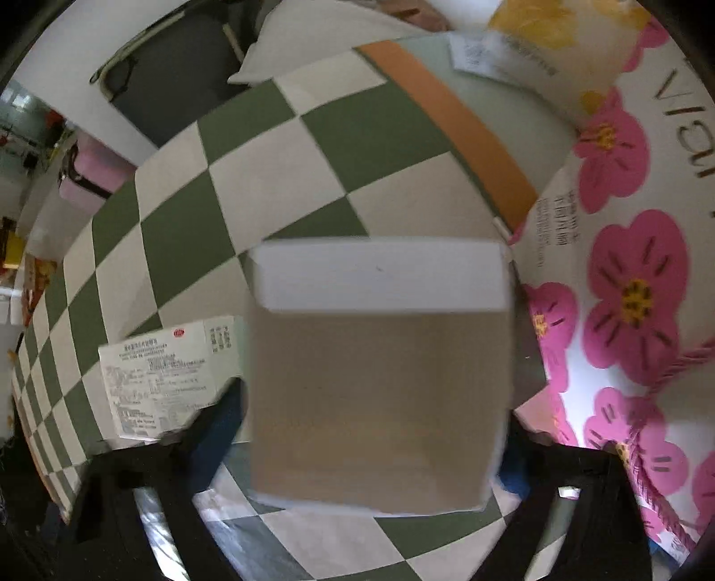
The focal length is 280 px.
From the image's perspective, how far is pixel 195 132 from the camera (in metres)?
0.18

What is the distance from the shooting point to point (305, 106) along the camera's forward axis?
171 millimetres

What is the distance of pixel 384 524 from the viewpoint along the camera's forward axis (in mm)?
143

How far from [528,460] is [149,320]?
23.7cm

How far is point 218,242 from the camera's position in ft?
0.55

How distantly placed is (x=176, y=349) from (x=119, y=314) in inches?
3.61

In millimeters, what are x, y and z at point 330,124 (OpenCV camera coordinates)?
(-19, -129, 168)

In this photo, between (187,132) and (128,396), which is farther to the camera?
(187,132)

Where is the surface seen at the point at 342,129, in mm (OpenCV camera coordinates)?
(-10, -123, 167)

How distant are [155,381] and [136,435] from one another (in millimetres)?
60

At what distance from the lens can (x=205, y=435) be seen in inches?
2.84

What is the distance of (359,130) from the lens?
16.6cm

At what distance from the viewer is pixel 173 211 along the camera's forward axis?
172 mm

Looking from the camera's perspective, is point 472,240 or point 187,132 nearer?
point 472,240

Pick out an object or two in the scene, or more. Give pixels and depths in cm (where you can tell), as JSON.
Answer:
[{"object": "brown-and-white rectangular cardboard box", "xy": [380, 375]}, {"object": "green-and-white checked tablecloth", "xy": [178, 232], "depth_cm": 17.0}]

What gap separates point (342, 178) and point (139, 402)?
0.698ft

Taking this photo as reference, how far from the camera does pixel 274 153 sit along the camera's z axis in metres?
0.17
